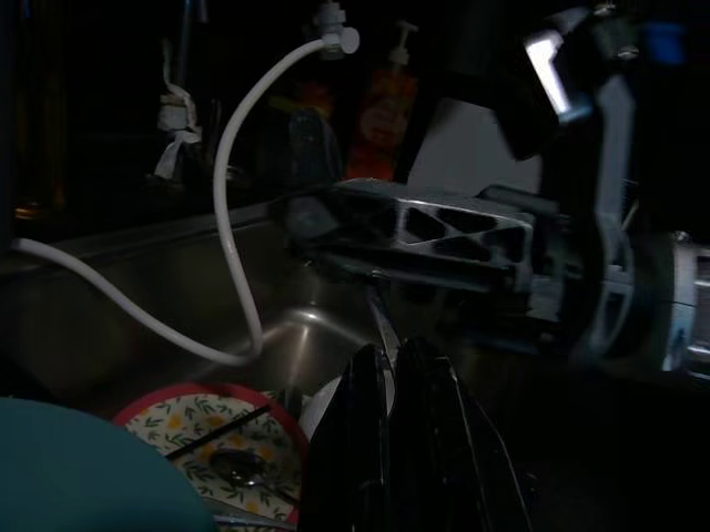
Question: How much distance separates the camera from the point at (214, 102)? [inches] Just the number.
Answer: 22.0

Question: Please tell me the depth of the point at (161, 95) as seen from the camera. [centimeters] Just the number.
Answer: 49.5

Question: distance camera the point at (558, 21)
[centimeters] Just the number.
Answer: 16.3

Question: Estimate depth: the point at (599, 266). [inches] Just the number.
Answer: 6.0

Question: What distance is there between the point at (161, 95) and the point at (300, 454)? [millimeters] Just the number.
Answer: 427

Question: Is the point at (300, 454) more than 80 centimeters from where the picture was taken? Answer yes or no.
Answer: no

